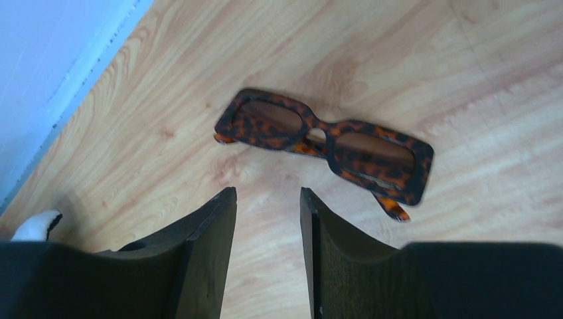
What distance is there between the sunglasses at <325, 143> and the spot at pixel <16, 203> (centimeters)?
Around 50 centimeters, point to point.
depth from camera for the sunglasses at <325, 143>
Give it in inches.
Roughly 8 inches from the viewpoint.
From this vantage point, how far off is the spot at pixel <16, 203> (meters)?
Close to 0.43 meters.
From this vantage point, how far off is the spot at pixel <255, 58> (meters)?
Close to 0.21 meters.
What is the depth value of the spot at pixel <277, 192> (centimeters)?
About 24 centimeters from the camera.
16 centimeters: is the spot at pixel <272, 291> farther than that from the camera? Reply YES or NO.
YES
